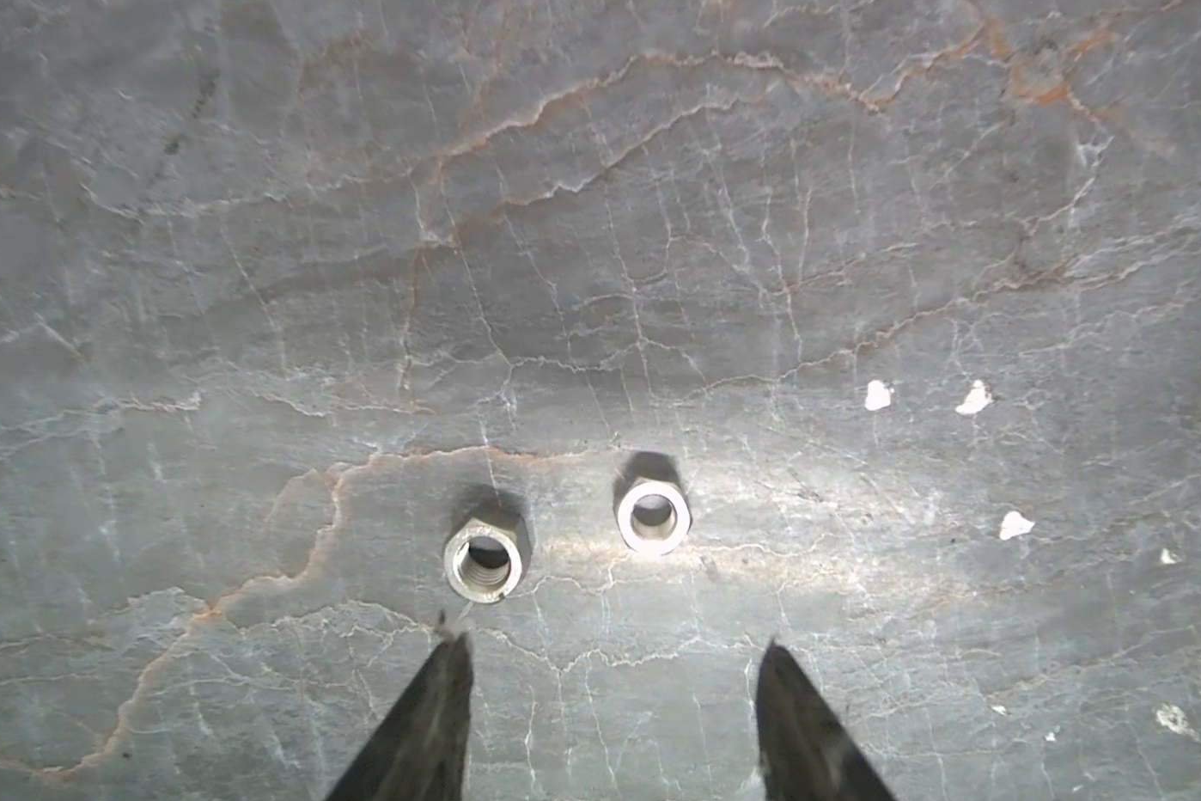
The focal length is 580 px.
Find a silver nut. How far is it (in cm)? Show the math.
Position in the image: (486, 551)
Edge pixels: (465, 597), (507, 514)
Apparent size = √((507 - 465)² + (597 - 514)²) = 93 px
Actual size ≈ 2.6 cm
Depth = focal length · actual size / apparent size = 580 · 2.6 / 93 = 16.2 cm
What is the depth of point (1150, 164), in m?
0.161
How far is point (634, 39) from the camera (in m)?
0.158
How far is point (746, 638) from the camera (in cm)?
18.4
